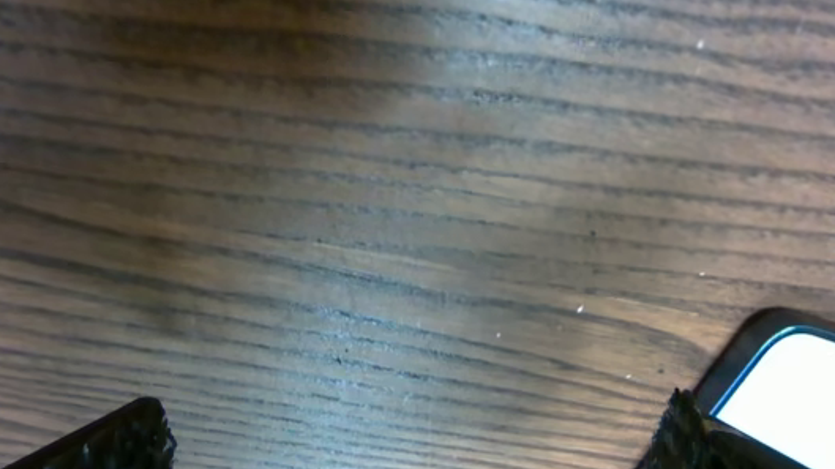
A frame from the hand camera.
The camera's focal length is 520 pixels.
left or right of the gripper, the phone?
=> right
